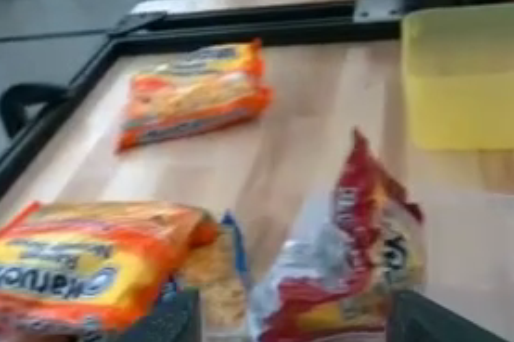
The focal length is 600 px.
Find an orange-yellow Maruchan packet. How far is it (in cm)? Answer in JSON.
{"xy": [69, 272], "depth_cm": 32.2}
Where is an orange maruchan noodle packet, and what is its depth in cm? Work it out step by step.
Position in the image: (201, 93)
Opposite edges: (127, 109), (260, 77)
Apparent size = sqrt((260 - 127)^2 + (109 - 77)^2) = 137 px
Physical size ≈ 12.8 cm
Distance from the camera = focal length * physical size / apparent size = 600 * 12.8 / 137 = 56.1 cm
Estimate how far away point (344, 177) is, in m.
0.27
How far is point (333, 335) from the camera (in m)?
0.26
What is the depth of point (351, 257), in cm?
25.4
